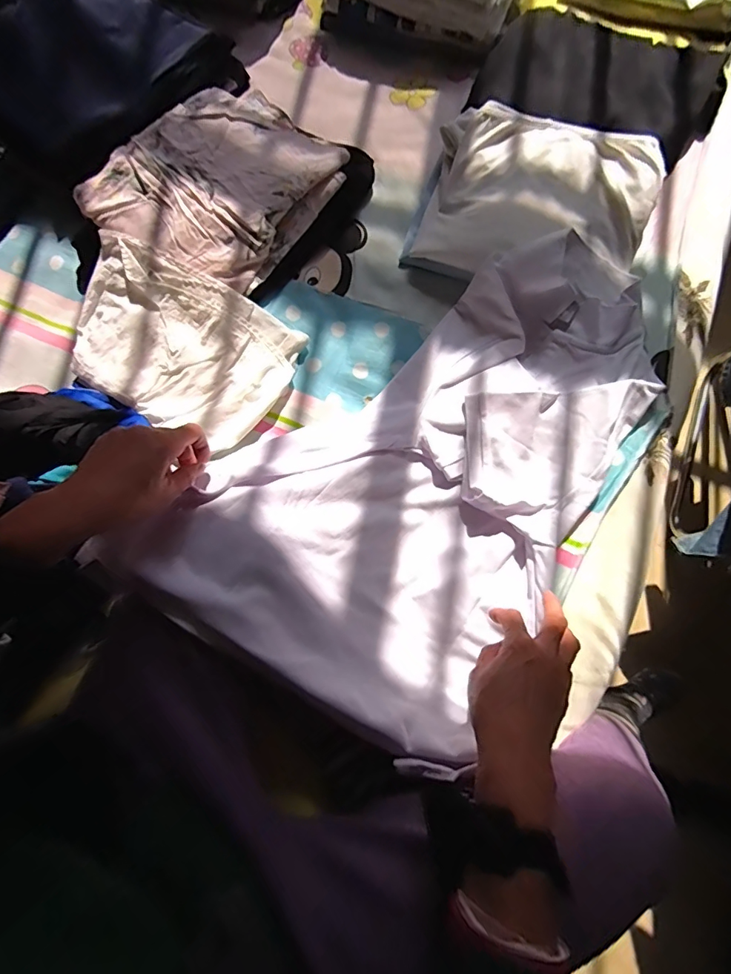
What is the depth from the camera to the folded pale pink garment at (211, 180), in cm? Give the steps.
Edges: (74, 199), (348, 154)
Physical size across the view: about 38.9 cm
Apparent size = sqrt((348 - 74)^2 + (199 - 154)^2) = 278 px
Focal length: about 460 px
Distance from the camera = focal length * physical size / apparent size = 460 * 38.9 / 278 = 64.4 cm
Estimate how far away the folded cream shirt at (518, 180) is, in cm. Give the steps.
Edges: (430, 195), (660, 193)
Physical size across the view: about 32.3 cm
Apparent size = sqrt((660 - 430)^2 + (195 - 193)^2) = 230 px
Distance from the camera = focal length * physical size / apparent size = 460 * 32.3 / 230 = 64.6 cm
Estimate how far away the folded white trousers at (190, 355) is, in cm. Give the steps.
Edges: (85, 295), (283, 395)
Physical size across the view: about 30.1 cm
Apparent size = sqrt((283 - 85)^2 + (395 - 295)^2) = 222 px
Distance from the camera = focal length * physical size / apparent size = 460 * 30.1 / 222 = 62.4 cm
